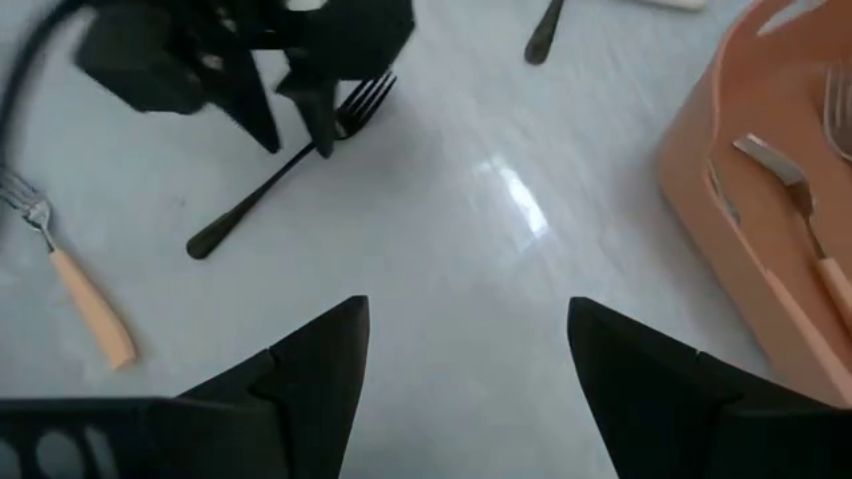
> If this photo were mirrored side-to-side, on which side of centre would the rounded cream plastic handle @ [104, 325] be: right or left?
Right
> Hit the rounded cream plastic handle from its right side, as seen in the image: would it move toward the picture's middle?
No
